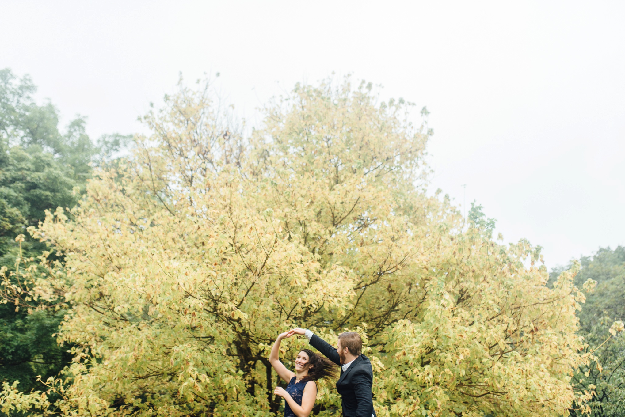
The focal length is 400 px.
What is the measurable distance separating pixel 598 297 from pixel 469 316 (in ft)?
85.8

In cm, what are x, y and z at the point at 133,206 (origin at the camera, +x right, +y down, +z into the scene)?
(-487, -6, 1072)

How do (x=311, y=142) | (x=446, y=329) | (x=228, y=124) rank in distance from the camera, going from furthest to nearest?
(x=228, y=124), (x=311, y=142), (x=446, y=329)

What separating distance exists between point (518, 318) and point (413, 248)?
2.30 meters

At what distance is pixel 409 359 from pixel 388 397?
3.34 feet

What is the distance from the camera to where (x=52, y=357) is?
47.7ft

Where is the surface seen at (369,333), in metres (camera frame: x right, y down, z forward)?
(1.24, 2.72, 8.58)

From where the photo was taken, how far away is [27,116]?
100 feet

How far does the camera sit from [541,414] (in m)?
6.88

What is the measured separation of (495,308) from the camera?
6.77m

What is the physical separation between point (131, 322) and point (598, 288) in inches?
1135

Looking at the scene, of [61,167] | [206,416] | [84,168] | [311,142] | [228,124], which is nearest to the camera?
[206,416]

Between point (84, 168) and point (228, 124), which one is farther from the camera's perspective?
point (84, 168)

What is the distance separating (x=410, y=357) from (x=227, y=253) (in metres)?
3.07

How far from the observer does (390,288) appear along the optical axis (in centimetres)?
841

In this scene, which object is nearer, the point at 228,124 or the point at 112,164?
the point at 228,124

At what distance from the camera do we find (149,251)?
6194mm

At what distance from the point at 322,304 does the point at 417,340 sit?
2116mm

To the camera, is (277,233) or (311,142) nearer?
(277,233)

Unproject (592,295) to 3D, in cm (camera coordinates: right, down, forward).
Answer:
(1979, 614, 2788)

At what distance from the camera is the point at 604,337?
15.3 m

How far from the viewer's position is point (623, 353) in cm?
1341

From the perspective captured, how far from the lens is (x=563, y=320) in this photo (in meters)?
7.00
